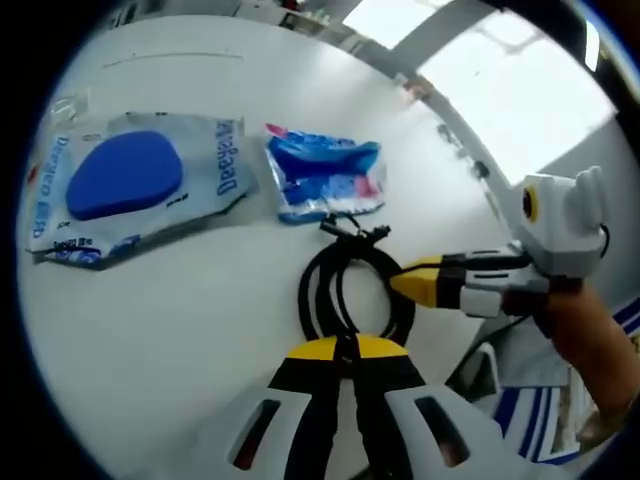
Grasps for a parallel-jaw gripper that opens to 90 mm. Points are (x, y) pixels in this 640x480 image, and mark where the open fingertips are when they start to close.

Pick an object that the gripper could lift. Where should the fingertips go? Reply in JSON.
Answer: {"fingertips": [[296, 135], [351, 188]]}

